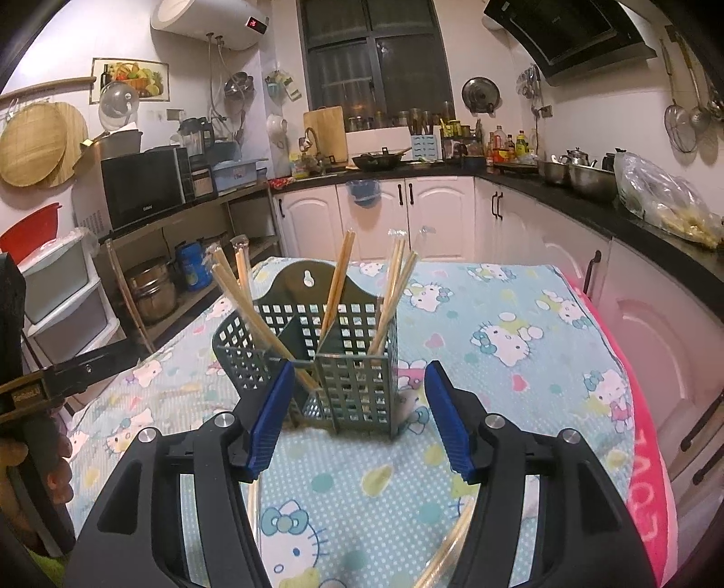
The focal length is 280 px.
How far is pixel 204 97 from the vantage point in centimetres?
125.5

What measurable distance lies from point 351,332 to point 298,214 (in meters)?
1.536

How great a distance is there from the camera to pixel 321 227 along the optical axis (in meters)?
1.688

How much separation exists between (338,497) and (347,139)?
219.2cm

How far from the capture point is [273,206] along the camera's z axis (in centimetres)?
163.7

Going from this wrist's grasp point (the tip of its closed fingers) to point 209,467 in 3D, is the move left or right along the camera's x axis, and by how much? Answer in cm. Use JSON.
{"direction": "left", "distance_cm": 3.9}

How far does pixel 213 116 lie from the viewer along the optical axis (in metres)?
1.390

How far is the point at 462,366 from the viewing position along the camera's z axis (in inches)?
12.86

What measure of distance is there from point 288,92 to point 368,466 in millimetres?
2416

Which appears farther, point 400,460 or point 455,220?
point 455,220

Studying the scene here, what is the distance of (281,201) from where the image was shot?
1.640 m

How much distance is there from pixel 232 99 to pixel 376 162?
1.193 metres

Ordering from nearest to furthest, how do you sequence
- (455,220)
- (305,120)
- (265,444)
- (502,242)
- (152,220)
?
(265,444) → (152,220) → (502,242) → (455,220) → (305,120)

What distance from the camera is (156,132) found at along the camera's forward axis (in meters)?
0.996

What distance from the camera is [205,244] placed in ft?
3.815

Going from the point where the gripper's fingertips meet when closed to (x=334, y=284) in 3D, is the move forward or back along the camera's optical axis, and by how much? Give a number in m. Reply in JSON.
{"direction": "forward", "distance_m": 0.133}

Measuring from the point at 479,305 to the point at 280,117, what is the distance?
2.017m

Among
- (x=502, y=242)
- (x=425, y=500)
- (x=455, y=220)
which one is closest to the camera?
(x=425, y=500)

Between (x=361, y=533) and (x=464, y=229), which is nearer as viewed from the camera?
(x=361, y=533)

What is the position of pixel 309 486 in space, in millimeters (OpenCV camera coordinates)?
(-46, 173, 211)

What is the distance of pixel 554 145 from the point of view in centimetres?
116.9

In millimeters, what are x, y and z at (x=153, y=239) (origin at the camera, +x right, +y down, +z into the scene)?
(-1058, -303, 1112)

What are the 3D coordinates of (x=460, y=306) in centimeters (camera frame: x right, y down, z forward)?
(17.0, 1.4, 44.9)

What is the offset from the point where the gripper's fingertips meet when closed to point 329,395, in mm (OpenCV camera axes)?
(-29, 53, 115)

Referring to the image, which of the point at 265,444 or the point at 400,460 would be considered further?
the point at 400,460

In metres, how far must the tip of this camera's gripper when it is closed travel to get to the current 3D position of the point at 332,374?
0.108

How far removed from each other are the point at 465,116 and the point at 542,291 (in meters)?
1.822
